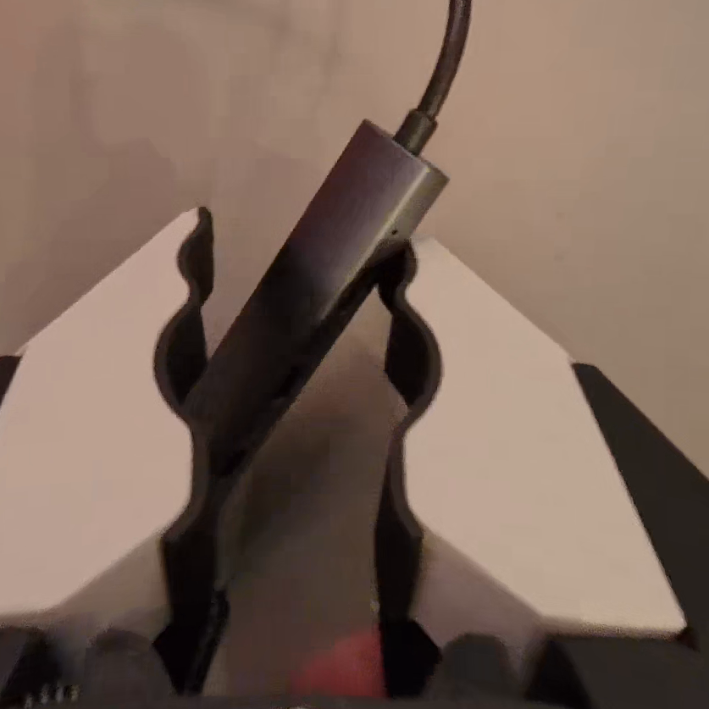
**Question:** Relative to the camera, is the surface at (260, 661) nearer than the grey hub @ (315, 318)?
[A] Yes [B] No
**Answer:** [B]

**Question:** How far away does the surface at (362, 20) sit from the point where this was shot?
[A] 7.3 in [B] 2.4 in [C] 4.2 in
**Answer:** [A]

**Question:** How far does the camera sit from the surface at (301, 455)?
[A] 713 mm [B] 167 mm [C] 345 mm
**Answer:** [B]

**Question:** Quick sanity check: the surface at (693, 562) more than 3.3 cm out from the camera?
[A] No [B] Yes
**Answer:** [B]

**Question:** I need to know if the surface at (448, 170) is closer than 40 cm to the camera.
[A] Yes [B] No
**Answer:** [A]

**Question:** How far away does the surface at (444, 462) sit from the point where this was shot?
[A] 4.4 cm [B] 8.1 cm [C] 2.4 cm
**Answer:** [B]

